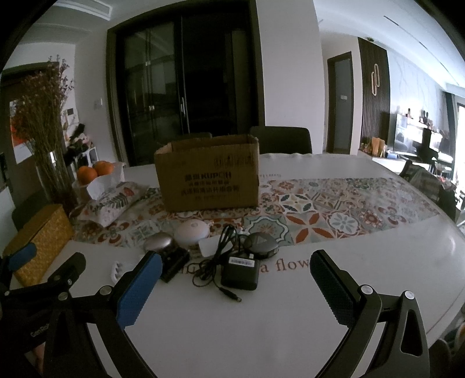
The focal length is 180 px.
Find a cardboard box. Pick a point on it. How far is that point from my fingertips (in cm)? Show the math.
Where the fingertips would meet: pixel (236, 249), depth ~ 12.9 cm
Cardboard box: pixel (200, 174), depth ~ 37.3 cm
Forward = object depth - fingertip depth = 37.3 - 12.9 = 24.4 cm
Right of the fingertips ~ -7.4 cm
Down from the fingertips ~ -9.2 cm
Distance = sqrt(forward**2 + right**2 + down**2) = sqrt(24.4**2 + (-7.4)**2 + (-9.2)**2) = 27.1 cm
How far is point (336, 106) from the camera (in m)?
2.769
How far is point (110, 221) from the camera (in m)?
0.369
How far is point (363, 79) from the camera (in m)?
1.701
